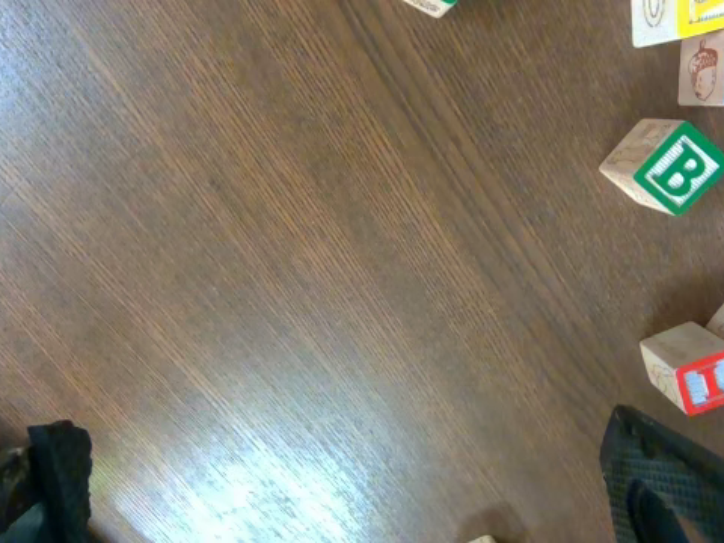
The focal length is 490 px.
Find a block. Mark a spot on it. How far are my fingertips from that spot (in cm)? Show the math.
Where the fingertips would meet: pixel (326, 446), depth ≈ 9.5 cm
Block: pixel (694, 368), depth ≈ 23.9 cm
Ahead = object depth - fingertip depth = 23.9 - 9.5 = 14.4 cm
Right of the fingertips ≈ 18.0 cm
Down from the fingertips ≈ 1.4 cm
Total distance = √(ahead² + right² + down²) = √(14.4² + 18.0² + 1.4²) = 23.1 cm
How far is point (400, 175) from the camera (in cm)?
24.5
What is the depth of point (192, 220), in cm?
25.6
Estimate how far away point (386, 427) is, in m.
0.29
